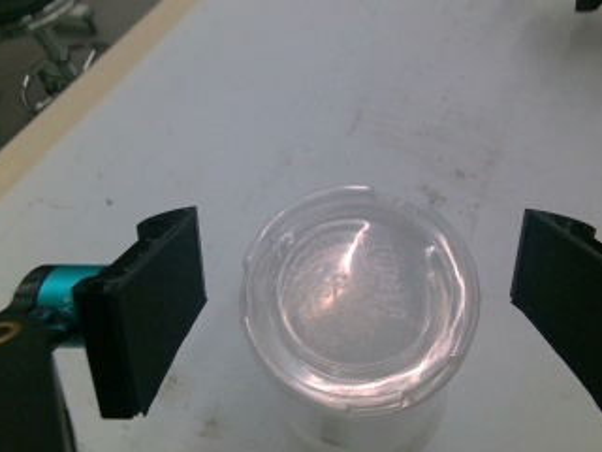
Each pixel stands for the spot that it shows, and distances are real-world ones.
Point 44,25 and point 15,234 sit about 34.4 inches from each other.
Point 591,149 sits 12.2 inches from the camera.
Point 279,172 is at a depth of 13.2 inches.
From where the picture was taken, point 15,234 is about 13.3 inches away.
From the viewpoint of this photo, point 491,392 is 9.3 inches away.
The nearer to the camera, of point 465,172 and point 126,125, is point 465,172.
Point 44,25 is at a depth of 38.3 inches.
